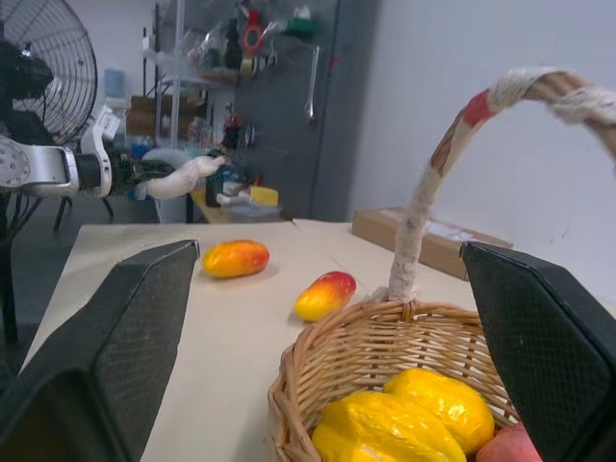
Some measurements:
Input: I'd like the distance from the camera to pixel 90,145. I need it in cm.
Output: 45.2 cm
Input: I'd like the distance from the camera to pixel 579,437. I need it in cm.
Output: 6.0 cm
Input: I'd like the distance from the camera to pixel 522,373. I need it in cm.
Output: 7.4 cm
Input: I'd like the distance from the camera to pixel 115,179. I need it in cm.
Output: 46.6 cm
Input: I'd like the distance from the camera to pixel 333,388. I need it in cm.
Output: 26.6 cm
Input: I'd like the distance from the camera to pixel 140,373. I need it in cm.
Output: 6.6 cm
